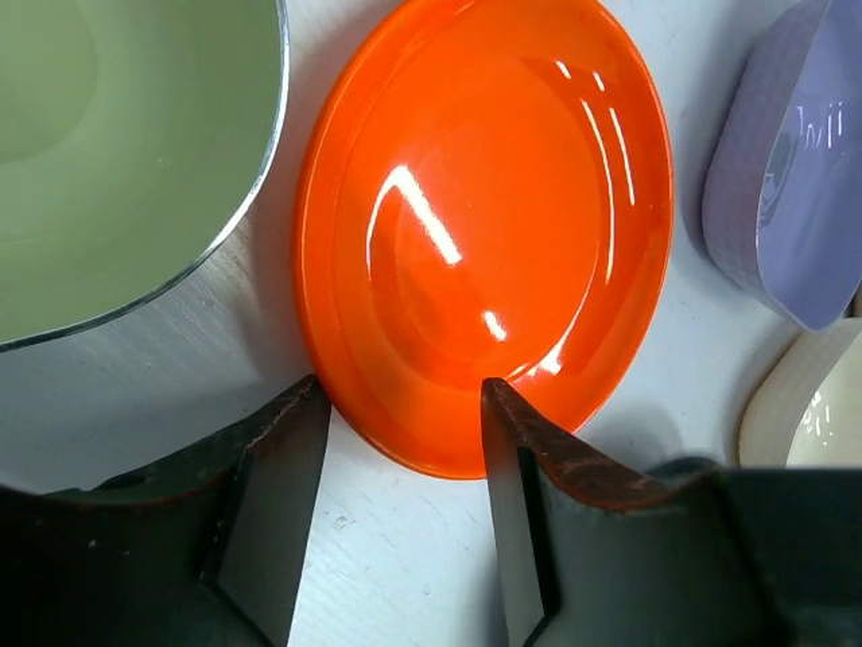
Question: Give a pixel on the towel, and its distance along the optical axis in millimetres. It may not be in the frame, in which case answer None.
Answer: None

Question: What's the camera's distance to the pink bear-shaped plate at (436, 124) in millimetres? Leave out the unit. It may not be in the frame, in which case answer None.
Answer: None

